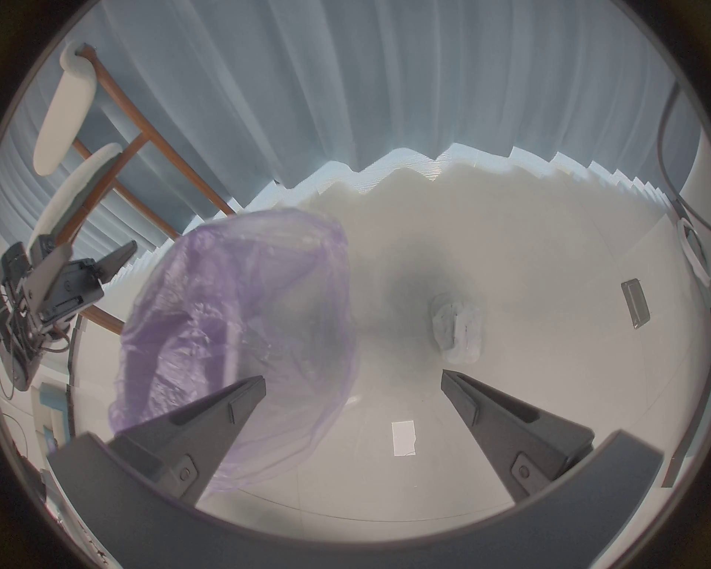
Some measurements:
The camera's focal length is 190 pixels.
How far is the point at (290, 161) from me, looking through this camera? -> Depth: 45.3 centimeters.
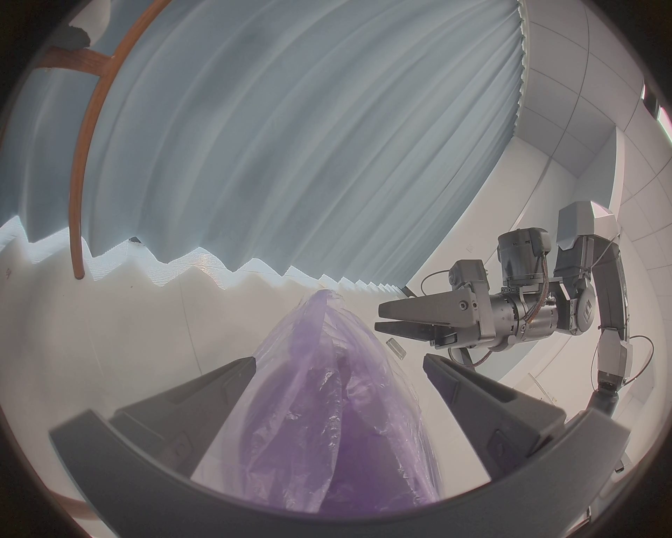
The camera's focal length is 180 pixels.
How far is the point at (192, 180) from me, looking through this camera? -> Depth: 30.1 centimeters.
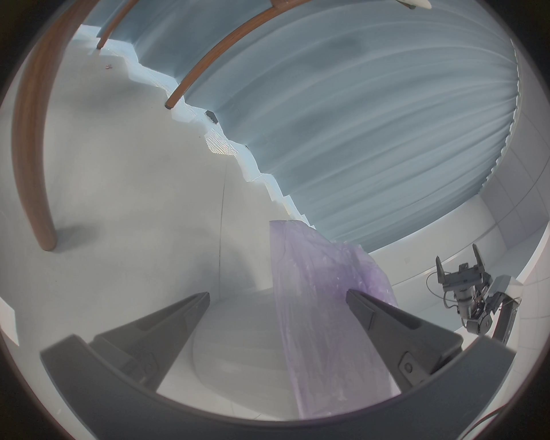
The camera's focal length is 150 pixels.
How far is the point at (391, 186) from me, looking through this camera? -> Depth: 83.8 centimeters.
